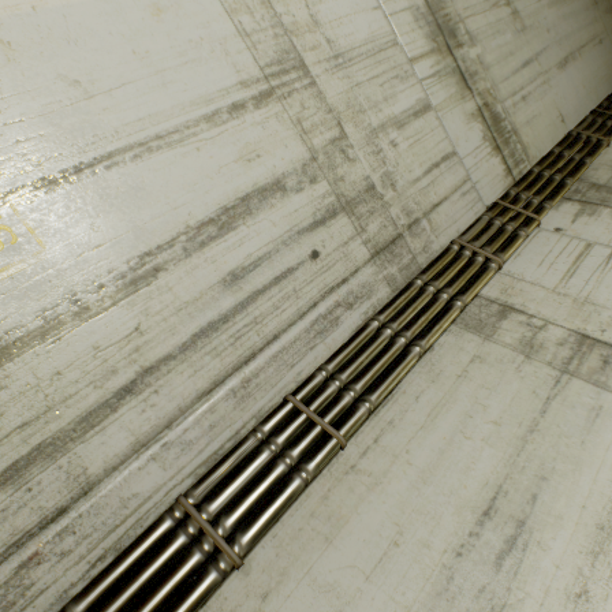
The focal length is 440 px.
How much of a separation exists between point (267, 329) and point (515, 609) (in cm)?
133

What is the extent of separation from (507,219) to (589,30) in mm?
3060

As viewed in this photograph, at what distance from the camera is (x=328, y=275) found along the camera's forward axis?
86.4 inches

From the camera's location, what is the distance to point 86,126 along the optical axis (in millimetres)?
1724

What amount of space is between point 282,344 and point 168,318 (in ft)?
1.68

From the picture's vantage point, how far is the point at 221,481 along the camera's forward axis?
1690mm

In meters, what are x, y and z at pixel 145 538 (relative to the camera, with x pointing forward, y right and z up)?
(1.54, -0.54, -0.80)

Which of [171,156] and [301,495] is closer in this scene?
[301,495]

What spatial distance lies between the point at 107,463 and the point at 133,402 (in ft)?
0.73

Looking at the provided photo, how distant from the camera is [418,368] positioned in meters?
2.04

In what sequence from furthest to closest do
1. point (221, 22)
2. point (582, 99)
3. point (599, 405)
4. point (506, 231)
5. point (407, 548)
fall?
point (582, 99)
point (506, 231)
point (221, 22)
point (599, 405)
point (407, 548)

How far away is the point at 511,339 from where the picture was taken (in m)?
2.08

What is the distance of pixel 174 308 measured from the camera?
1.79 m

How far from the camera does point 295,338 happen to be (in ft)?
6.73

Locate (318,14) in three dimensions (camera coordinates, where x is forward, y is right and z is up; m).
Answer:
(2.41, 0.08, 1.61)

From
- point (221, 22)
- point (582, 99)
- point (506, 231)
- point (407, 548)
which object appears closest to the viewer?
point (407, 548)

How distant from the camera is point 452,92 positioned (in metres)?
2.93

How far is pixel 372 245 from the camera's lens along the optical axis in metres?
2.37

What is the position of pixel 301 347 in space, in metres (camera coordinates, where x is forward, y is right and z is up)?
(2.06, -0.02, -0.20)

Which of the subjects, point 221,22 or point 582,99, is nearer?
point 221,22

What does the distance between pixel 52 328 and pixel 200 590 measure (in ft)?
3.29

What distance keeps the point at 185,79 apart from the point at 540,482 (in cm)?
218

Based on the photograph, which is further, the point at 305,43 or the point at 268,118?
the point at 305,43
